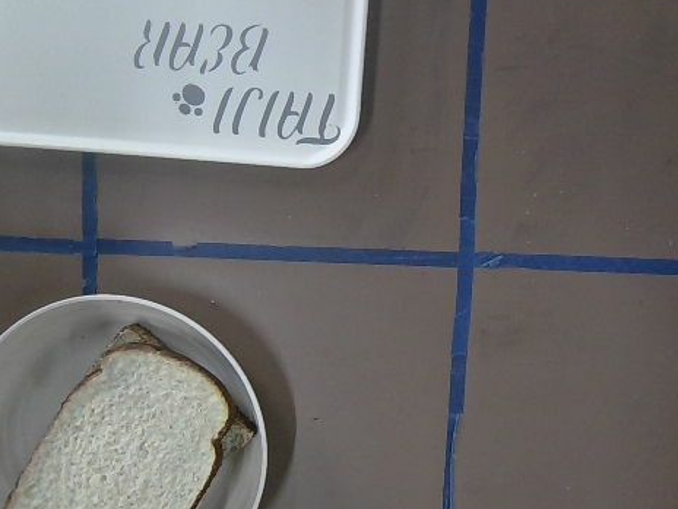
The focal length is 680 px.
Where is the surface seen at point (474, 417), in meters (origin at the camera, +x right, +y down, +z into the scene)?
(0.091, 0.110, 0.446)

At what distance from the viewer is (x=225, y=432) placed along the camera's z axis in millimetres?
443

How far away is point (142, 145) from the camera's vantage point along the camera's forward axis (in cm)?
45.5

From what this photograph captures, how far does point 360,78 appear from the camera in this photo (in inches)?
17.29

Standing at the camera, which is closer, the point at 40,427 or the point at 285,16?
the point at 285,16

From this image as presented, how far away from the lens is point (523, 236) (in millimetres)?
436

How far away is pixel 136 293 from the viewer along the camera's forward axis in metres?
0.464

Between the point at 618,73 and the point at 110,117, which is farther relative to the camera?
the point at 110,117

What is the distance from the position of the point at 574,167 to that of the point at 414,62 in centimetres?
12.4

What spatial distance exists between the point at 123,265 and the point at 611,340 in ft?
1.078

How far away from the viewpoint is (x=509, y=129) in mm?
433

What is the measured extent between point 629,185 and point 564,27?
0.108m

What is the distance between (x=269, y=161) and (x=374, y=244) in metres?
0.087

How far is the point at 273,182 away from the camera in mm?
450

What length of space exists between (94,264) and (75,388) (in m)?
0.083

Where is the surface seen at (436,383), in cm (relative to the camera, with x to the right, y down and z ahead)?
(6.5, 8.7, 44.7)

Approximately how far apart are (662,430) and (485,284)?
15.4 cm

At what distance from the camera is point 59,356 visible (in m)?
0.468

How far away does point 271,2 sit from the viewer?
44.2cm

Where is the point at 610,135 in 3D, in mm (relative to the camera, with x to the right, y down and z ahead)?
(174, -77, 427)
